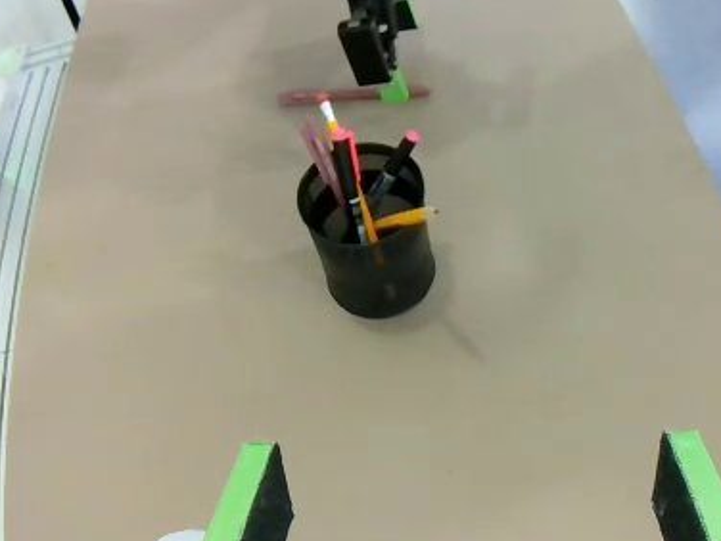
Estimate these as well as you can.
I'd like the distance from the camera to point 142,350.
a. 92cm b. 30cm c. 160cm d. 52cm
d
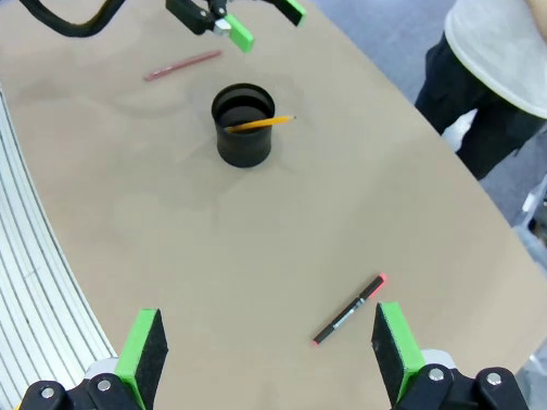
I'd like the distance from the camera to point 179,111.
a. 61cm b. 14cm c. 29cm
a
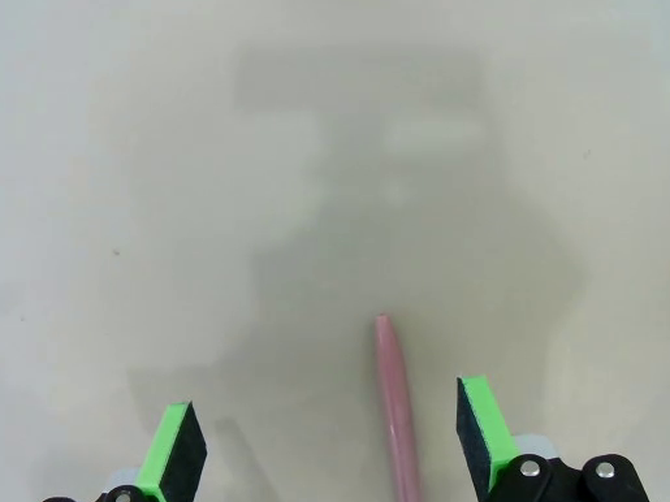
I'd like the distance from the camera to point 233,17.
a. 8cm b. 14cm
b
